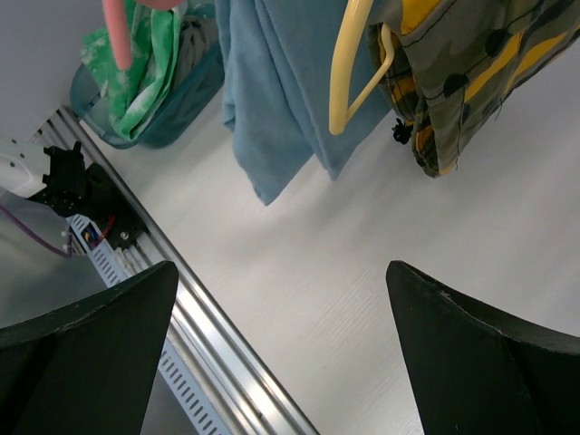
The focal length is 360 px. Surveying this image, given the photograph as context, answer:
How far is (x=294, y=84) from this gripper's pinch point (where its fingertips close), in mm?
185

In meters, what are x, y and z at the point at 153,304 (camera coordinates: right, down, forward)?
(-0.048, 0.029, 0.123)

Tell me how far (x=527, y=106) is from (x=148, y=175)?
1.960 ft

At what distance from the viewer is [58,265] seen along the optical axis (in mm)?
658

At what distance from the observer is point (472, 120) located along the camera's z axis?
28.5 centimetres

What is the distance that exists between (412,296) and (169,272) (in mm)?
92

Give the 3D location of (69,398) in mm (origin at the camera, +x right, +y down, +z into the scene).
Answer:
(-48, 39, 76)

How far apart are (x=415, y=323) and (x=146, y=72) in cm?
58.8

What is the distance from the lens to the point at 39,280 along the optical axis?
665 millimetres

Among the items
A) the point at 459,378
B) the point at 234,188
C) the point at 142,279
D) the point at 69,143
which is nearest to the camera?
the point at 459,378

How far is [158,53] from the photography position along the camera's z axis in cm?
49.4

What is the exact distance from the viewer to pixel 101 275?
61.5 centimetres

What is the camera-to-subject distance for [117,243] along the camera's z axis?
2.009 feet

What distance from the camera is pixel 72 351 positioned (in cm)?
7.7

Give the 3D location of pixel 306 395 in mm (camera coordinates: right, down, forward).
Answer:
(22, 223, 451)

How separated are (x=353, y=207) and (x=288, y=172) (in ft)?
0.501

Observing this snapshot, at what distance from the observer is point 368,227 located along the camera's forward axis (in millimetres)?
482

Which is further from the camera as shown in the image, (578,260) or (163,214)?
(163,214)

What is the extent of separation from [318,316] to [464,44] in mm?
361

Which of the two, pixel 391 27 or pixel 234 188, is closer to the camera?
pixel 391 27

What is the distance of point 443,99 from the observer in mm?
226

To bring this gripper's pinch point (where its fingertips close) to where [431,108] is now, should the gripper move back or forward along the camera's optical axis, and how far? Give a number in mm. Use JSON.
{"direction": "forward", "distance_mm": 84}

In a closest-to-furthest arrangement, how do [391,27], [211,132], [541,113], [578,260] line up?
1. [391,27]
2. [578,260]
3. [541,113]
4. [211,132]

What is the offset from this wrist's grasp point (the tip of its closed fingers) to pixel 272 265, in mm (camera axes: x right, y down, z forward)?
(-22, 45, 365)

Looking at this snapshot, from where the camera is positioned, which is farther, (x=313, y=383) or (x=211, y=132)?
(x=211, y=132)

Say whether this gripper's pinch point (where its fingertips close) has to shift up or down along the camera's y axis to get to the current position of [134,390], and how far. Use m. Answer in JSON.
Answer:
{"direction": "down", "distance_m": 0.032}

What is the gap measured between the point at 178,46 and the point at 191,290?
37.2 cm
